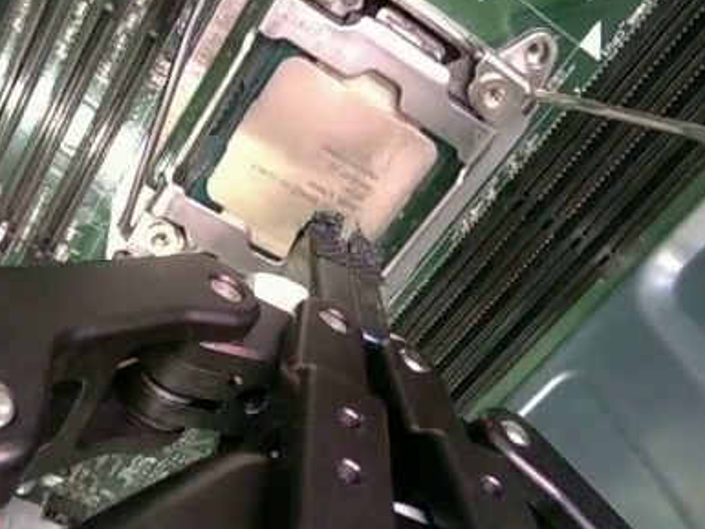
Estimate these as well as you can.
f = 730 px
How far from the camera would you say the spot at (x=444, y=431) is in centimeters? Reply in plain English.
The camera is 10.4 cm from the spot at (x=444, y=431).
How far from the camera would you say the spot at (x=356, y=123) is in centimeters? Reply in plain English.
The camera is 16.6 cm from the spot at (x=356, y=123).
How far from the camera would you say the thin metal locking lever at (x=693, y=130) is in centimeters? Reply in plain English.
The camera is 13.0 cm from the thin metal locking lever at (x=693, y=130).
How far from the camera would you say the silver cpu cover at (x=418, y=55) is in centimeters? Reply in plain English.
The camera is 16.3 cm from the silver cpu cover at (x=418, y=55).
How far from the camera would you say the spot at (x=121, y=2) is in centimeters? Reply in plain English.
The camera is 15.1 cm from the spot at (x=121, y=2).
